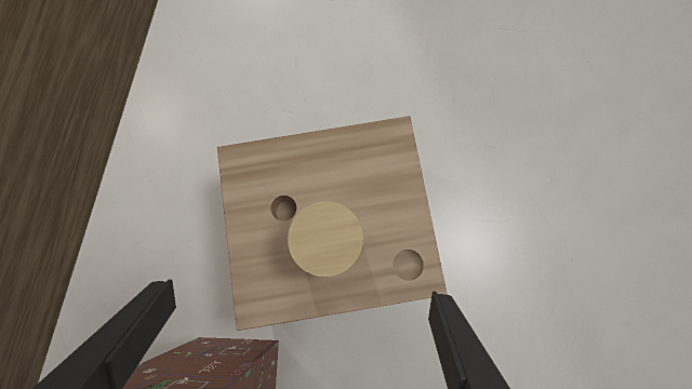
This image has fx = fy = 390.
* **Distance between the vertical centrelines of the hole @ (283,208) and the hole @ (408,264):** 0.07 m
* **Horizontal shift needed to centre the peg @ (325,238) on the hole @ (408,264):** 0.04 m
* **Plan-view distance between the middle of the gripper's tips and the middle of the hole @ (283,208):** 0.05 m
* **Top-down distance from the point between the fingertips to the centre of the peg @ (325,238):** 0.02 m
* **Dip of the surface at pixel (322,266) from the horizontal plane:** 0 degrees
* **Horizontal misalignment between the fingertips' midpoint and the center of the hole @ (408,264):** 0.04 m
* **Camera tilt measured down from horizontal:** 79 degrees
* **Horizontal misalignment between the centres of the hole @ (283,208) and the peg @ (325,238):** 0.03 m
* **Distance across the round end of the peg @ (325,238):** 0.03 m
